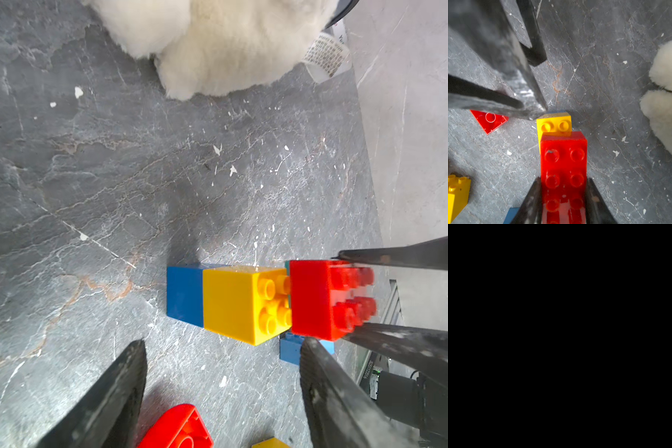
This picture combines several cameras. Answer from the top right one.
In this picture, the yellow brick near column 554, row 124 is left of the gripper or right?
left
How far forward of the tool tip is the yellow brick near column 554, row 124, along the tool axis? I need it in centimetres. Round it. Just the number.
3
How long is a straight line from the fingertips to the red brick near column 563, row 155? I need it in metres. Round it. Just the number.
0.03
